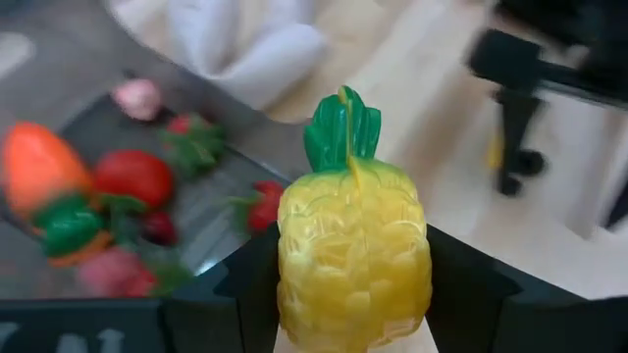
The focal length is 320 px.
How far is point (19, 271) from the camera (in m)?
0.185
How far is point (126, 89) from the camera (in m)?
0.217
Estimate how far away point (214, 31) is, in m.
0.210
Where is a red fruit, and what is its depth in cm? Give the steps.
Pixel: (131, 173)
Edges: (129, 195), (142, 151)
Apparent size = sqrt((142 - 129)**2 + (195 - 151)**2) = 46 px
True size ~ 2.8 cm
Distance = focal length * true size / apparent size = 320 * 2.8 / 46 = 19.5 cm
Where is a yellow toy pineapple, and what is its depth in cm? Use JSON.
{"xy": [354, 289], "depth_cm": 7.5}
